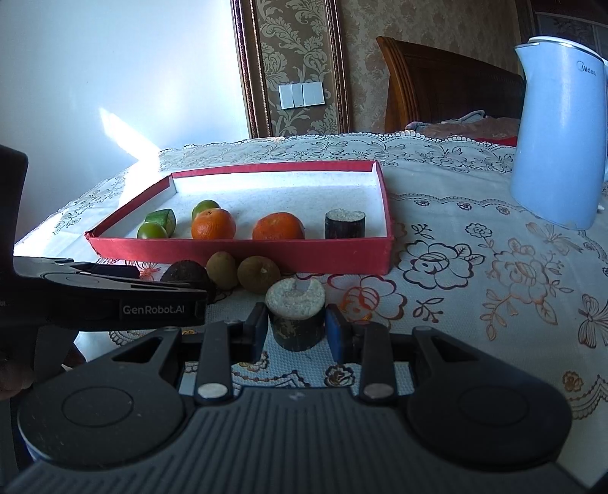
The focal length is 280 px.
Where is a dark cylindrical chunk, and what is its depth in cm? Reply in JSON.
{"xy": [342, 224], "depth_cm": 21.8}
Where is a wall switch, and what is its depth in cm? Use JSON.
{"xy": [285, 93], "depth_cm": 89.4}
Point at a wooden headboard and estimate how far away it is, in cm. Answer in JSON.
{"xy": [433, 86], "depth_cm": 107.4}
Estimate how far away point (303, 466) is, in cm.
3.6
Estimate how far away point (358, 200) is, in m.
0.32
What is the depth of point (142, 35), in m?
0.65
